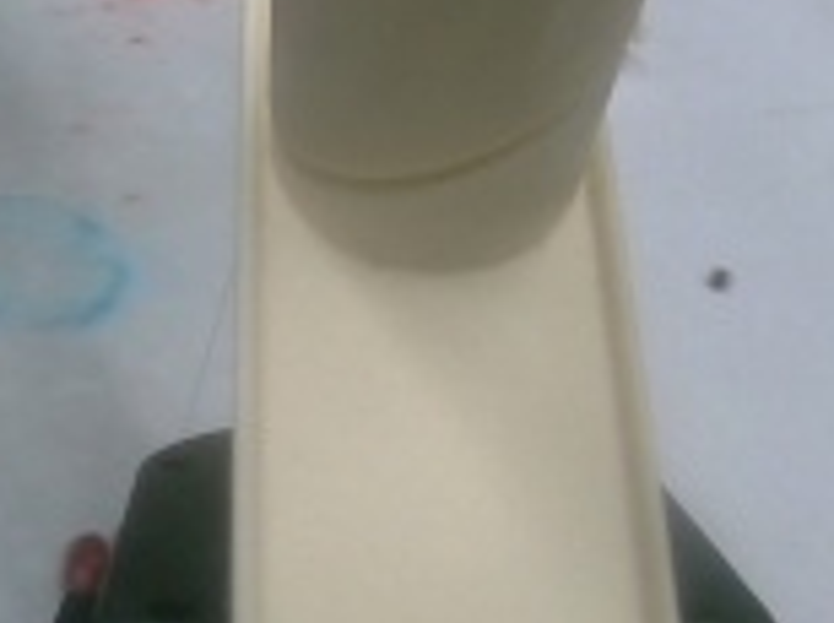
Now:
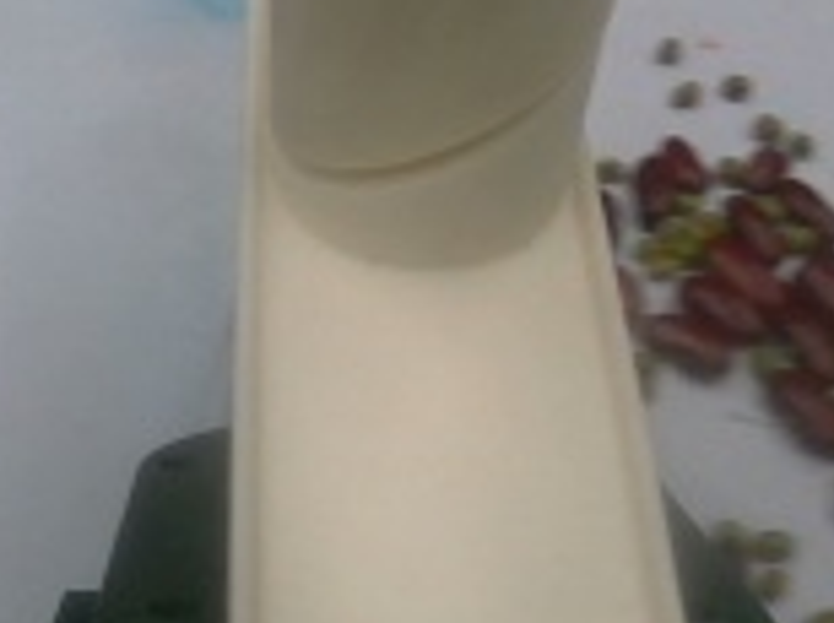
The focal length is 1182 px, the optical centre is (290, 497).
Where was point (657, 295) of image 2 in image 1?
hidden
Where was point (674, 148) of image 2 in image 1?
hidden
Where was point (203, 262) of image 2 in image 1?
out of view
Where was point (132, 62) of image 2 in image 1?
out of view
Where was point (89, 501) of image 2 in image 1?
out of view
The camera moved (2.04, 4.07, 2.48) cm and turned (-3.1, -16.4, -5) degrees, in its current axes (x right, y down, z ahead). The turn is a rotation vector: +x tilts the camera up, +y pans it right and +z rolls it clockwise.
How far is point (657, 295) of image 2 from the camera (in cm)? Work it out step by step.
Same point in image 1: hidden, so can't triangulate
Depth ≈ 19.7 cm
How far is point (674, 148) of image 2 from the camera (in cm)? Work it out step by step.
Same point in image 1: hidden, so can't triangulate
Depth ≈ 21.5 cm
